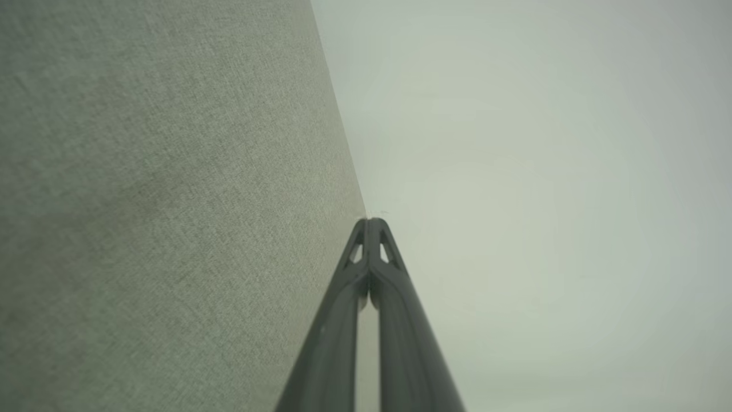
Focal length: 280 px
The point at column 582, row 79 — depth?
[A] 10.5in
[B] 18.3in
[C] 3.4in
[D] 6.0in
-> B
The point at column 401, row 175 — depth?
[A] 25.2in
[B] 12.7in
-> A
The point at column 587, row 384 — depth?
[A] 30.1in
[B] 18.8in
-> A
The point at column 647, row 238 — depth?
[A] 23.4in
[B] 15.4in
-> A
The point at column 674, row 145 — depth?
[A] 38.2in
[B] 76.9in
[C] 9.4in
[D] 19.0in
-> D
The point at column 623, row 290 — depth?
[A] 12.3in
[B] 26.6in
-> B
